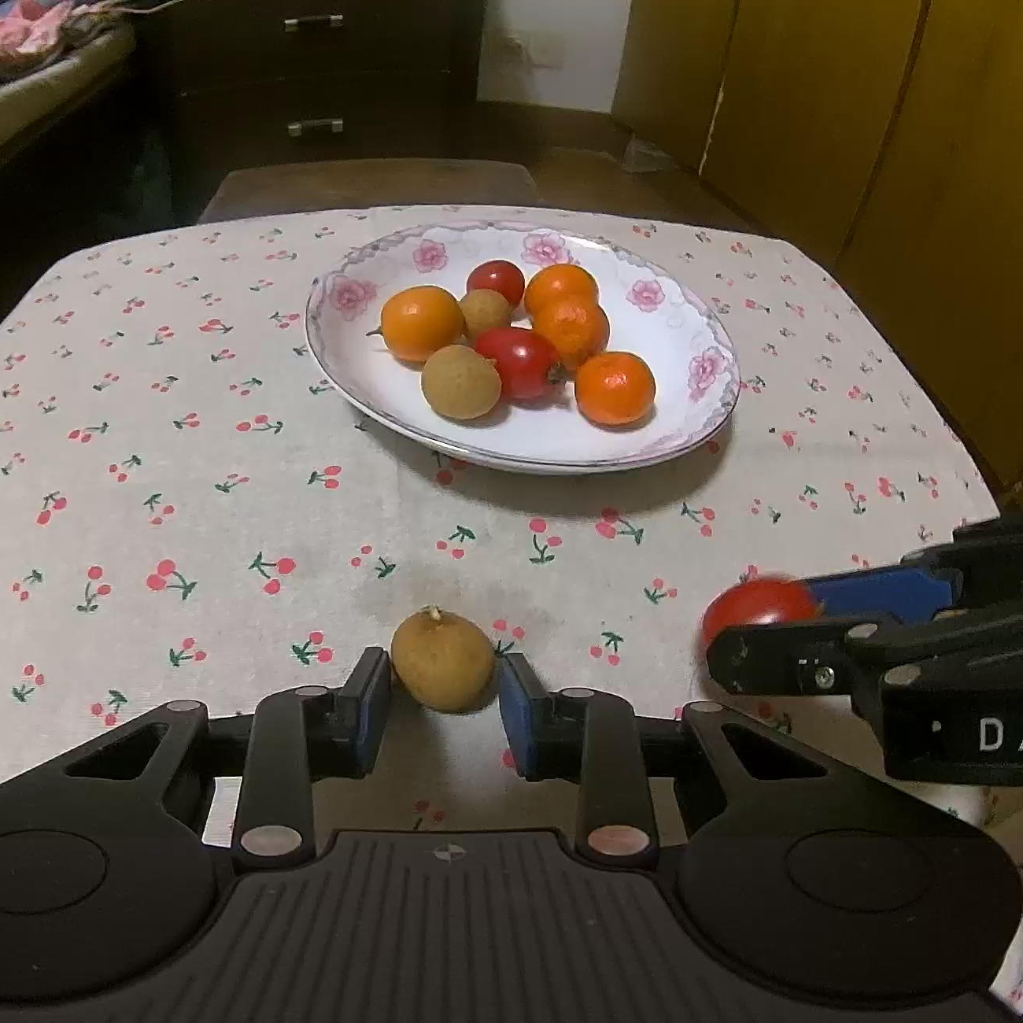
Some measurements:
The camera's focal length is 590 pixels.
- camera to the dark dresser at column 325, row 87 distance pls
Use cm.
- 77.1 cm
- What's the grasp width for the loose brown longan at column 443, row 662, in cm?
- 3.1 cm
- Give the 3D distance separating the red tomato at column 758, row 611 and the loose brown longan at column 443, row 662. Use cm.
- 8.7 cm
- the depth at the loose brown longan at column 443, row 662, in cm?
- 14.8 cm
